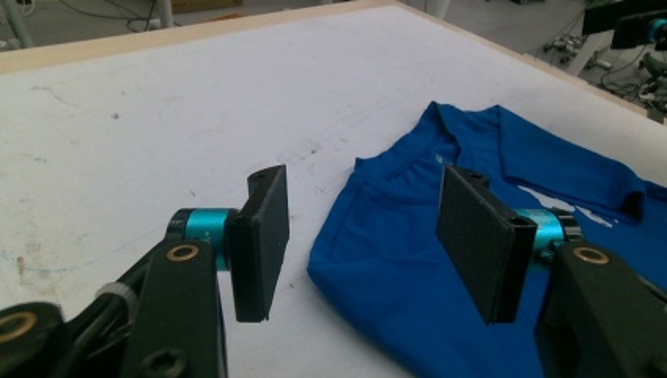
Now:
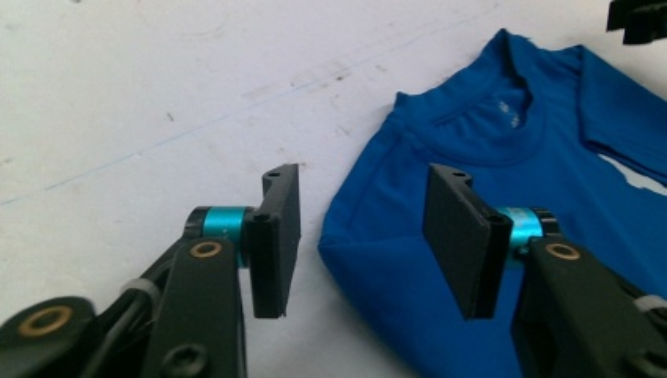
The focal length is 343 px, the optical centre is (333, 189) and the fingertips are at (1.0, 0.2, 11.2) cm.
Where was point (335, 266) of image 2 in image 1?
[323, 284]
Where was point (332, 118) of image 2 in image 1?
[310, 182]
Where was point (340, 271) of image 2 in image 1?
[328, 287]
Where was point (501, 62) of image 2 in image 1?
[436, 125]
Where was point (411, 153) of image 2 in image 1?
[370, 201]
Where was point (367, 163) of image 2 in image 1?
[338, 211]
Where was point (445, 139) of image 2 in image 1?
[396, 188]
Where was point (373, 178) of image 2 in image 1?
[344, 221]
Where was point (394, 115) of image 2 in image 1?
[354, 175]
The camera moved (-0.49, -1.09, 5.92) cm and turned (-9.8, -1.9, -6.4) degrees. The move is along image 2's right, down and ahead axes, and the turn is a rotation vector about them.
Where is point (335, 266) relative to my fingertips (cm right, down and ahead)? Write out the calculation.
Same point in image 1: (323, 284)
Lens distortion: small
With the camera's turn undone = (323, 284) rotated by (9.8, 1.9, 6.4) degrees = (328, 222)
Shift in y = 222 − 266 = -44 px
Pixels from centre = 222 − 189 = 33 px
Depth = (focal length × move down − pixels from centre × move ahead) / shift = (343 × (-1.09) − 33 × 5.92) / (-44) = (-373.87 − 195.36) / (-44) = -569.23 / (-44) = 12.9 cm
Right of the camera = (x − centre x) × depth / focal length = (335 − 333) × 12.9 / 343 = 0.1 cm
Down from the camera = (y − centre y) × depth / focal length = (266 − 189) × 12.9 / 343 = 2.9 cm
From the fingertips = (right, down, depth) − fingertips = (0.1, 2.9, 12.9) − (1.0, 0.2, 11.2) = (-0.9, 2.7, 1.7) cm
Between the fingers? no
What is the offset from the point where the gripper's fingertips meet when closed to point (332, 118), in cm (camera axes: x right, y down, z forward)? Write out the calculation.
Same point in image 1: (310, 182)
Lens distortion: small
With the camera's turn undone = (310, 182) rotated by (9.8, 1.9, 6.4) degrees = (325, 121)
Shift in x = 325 − 332 = -7 px, too small to triangulate
Estimated depth ≈ 18.1 cm
Right of the camera = (x − centre x) × depth / focal length = (332 − 333) × 18.1 / 343 = -0.1 cm
Down from the camera = (y − centre y) × depth / focal length = (118 − 189) × 18.1 / 343 = -3.7 cm
From the fingertips = (right, down, depth) − fingertips = (-0.1, -3.7, 18.1) − (1.0, 0.2, 11.2) = (-1.1, -3.9, 6.9) cm
Between the fingers? no
